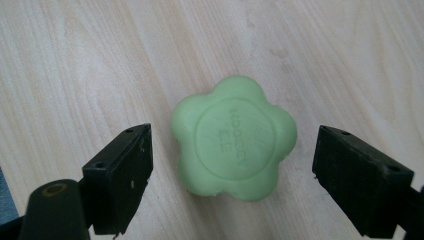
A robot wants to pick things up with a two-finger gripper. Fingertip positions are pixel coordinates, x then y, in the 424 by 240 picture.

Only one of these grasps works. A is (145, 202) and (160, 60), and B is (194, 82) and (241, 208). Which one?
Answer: B

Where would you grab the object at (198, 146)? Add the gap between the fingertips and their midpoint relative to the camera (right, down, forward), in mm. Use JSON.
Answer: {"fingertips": [[223, 207], [233, 67]], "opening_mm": 83, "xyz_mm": [10, 10, 129]}

